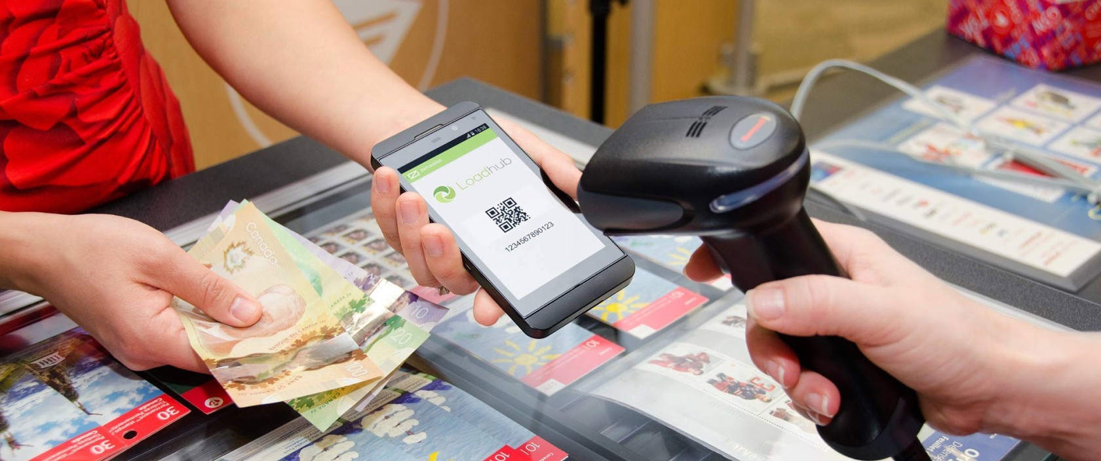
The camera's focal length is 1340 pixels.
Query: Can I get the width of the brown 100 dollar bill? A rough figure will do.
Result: Probably around 7 centimeters.
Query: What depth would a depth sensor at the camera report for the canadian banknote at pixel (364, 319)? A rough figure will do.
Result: It's 71 centimeters away.
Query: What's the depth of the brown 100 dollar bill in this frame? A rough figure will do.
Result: Depth: 70 centimeters.
